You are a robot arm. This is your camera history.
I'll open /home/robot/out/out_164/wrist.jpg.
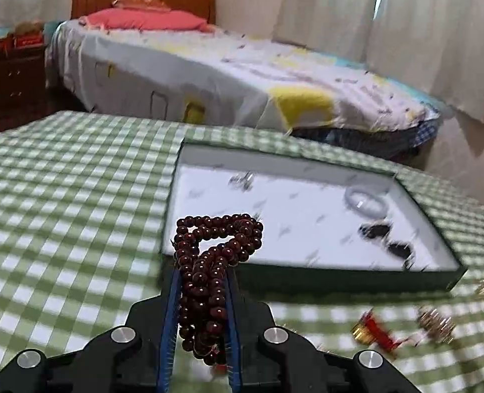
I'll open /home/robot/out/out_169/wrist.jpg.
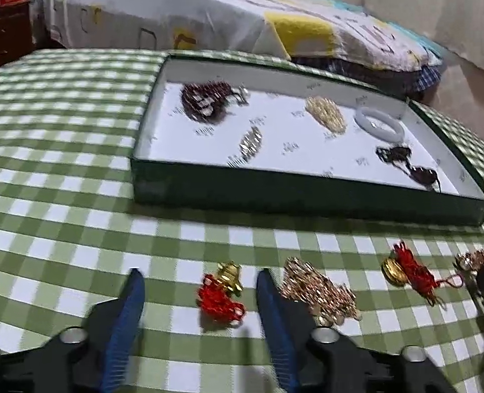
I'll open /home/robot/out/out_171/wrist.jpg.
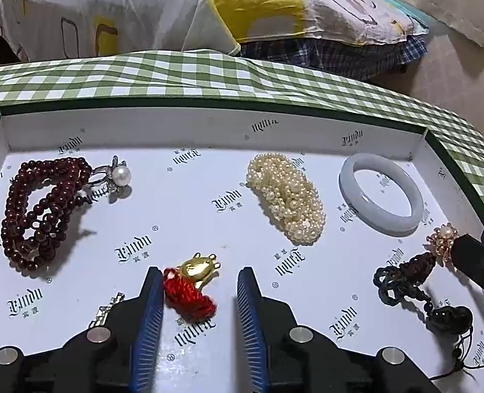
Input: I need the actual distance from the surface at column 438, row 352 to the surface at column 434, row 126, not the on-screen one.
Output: 0.357 m
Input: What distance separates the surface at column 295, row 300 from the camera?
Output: 0.139 m
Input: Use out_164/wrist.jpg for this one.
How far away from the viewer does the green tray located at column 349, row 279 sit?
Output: 0.251 m
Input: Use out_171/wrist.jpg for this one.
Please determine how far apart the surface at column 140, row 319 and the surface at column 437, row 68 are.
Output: 1.730 m
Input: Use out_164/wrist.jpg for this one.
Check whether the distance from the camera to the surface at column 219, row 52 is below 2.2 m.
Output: yes
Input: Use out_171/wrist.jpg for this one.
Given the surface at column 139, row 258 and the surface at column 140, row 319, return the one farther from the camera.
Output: the surface at column 139, row 258
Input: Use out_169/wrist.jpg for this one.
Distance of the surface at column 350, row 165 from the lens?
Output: 0.268 m
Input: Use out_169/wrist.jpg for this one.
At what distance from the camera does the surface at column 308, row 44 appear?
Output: 0.587 m
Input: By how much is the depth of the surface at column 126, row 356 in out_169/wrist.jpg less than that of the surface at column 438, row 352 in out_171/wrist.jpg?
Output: 0.052 m
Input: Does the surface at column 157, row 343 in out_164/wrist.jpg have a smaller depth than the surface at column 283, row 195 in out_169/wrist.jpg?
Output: yes
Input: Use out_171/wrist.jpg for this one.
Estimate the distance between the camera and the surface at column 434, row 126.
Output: 0.380 m
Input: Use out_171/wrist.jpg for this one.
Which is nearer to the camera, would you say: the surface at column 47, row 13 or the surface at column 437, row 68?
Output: the surface at column 47, row 13
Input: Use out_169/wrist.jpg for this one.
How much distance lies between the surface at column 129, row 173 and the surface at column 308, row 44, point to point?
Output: 0.537 m
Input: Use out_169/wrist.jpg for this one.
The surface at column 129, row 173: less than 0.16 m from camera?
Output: no
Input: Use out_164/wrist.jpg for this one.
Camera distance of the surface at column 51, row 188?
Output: 0.306 m
